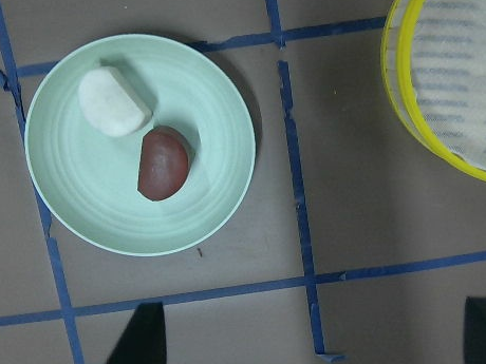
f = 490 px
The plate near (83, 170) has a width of 19.9 cm.
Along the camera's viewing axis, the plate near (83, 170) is 45.2 cm out.
